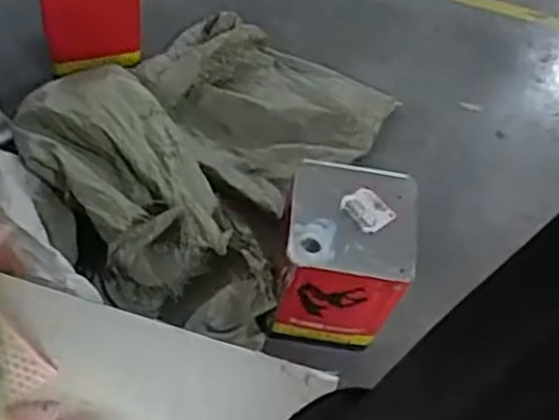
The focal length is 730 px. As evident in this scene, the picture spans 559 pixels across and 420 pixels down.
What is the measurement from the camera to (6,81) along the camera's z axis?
176.6 cm

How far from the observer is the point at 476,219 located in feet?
5.760

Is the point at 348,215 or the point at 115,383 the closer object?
the point at 115,383

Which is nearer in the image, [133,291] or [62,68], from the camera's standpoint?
[133,291]

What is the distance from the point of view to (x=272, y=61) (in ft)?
6.146

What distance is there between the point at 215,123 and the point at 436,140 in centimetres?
54.5

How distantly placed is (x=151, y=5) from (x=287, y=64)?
0.443m

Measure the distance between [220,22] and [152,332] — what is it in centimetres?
123.3

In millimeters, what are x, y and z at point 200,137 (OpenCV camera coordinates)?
(-192, -175, 1767)

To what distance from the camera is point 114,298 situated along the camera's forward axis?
4.656ft

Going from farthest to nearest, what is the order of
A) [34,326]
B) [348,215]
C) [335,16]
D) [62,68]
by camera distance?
1. [335,16]
2. [62,68]
3. [348,215]
4. [34,326]

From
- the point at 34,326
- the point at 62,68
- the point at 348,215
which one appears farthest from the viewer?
the point at 62,68

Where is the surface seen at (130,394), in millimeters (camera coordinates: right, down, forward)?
(-148, 184, 709)

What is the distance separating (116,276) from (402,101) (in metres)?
0.895

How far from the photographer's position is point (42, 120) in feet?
4.720

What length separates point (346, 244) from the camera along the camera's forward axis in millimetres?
1315

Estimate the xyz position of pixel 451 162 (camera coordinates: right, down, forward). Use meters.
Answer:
(0.412, -0.114, 1.811)

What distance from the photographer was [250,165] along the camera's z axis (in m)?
1.759

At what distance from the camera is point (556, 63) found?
2115 mm

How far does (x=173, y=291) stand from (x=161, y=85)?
21.36 inches

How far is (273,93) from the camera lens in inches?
71.25

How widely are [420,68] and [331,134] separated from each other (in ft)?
1.181

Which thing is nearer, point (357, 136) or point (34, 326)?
point (34, 326)
